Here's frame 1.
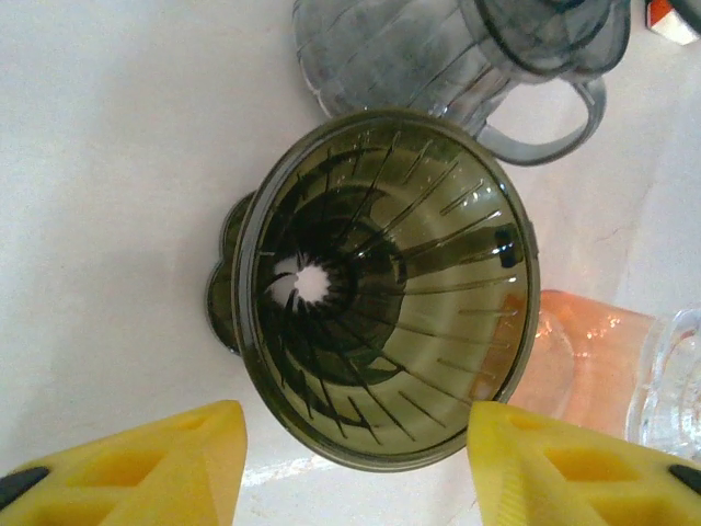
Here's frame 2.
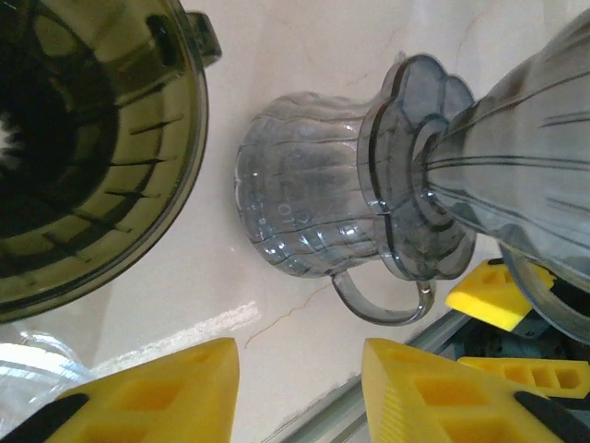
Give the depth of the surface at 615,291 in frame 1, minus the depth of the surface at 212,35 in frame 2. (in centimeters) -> 18.4 centimetres
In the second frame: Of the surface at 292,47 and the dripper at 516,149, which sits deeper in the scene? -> the surface at 292,47
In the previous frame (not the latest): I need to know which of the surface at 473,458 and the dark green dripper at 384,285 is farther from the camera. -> the dark green dripper at 384,285
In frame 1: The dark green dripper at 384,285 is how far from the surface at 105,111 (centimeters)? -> 12.9 centimetres
